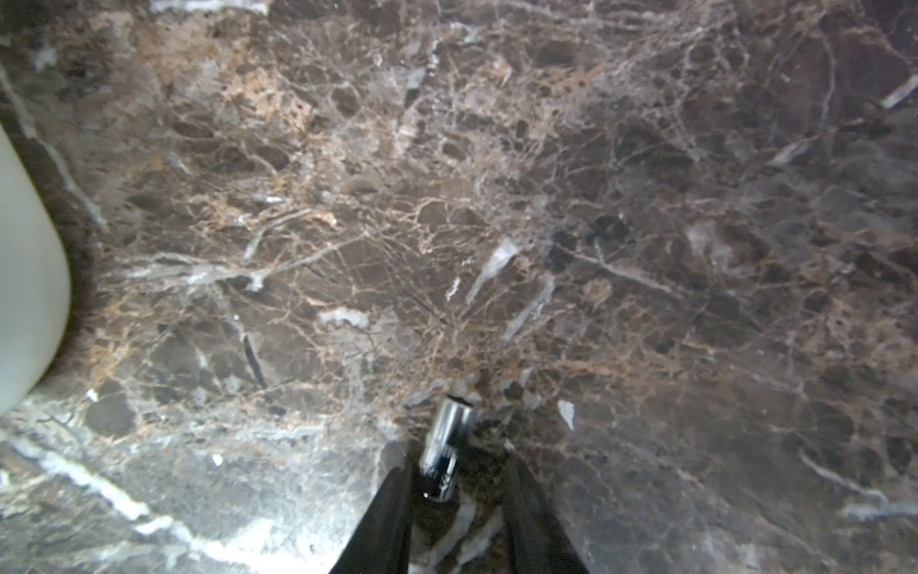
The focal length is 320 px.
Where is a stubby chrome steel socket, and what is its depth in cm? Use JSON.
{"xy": [454, 421], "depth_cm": 9.9}
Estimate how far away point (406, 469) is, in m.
0.09
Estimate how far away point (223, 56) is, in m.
0.11
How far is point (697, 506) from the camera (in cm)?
9.7
